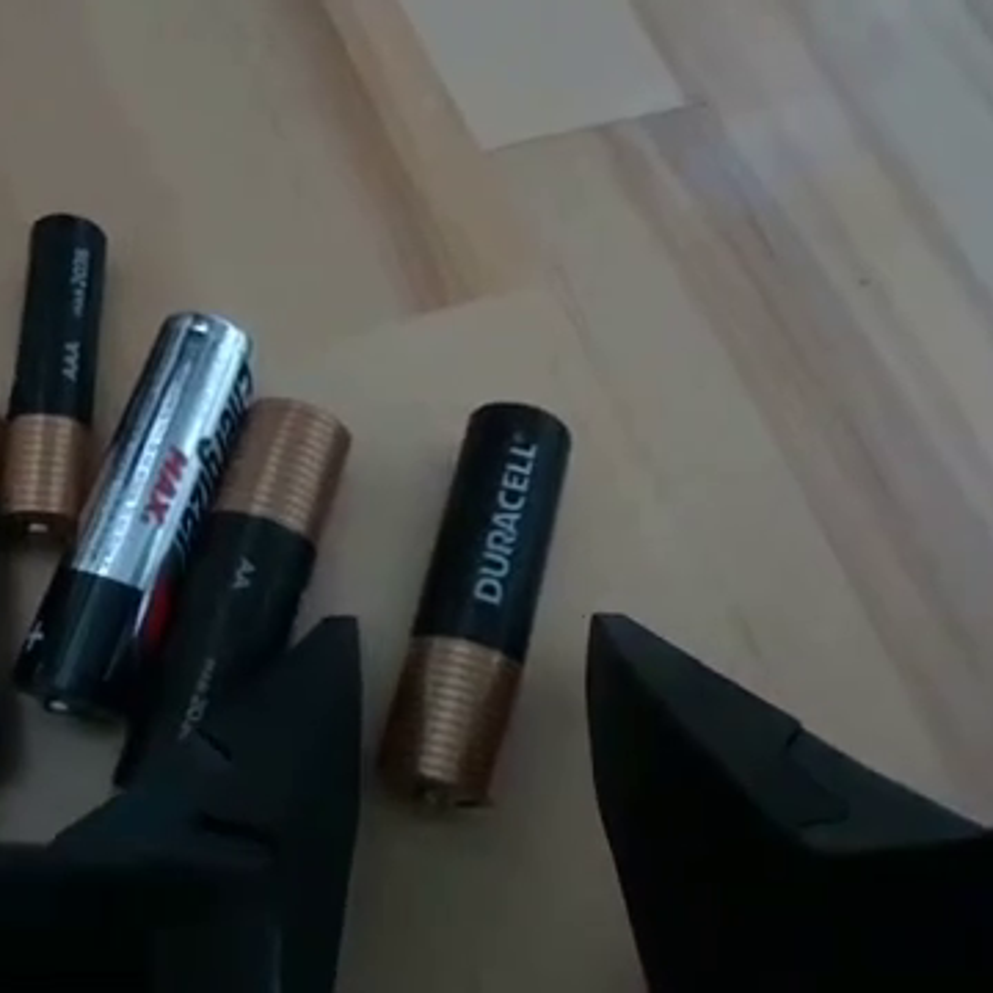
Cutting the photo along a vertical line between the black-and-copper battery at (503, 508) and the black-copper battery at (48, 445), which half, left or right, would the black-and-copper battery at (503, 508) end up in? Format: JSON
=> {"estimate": "right"}
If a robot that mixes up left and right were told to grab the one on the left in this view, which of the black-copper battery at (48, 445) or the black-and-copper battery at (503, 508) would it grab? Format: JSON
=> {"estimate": "the black-and-copper battery"}
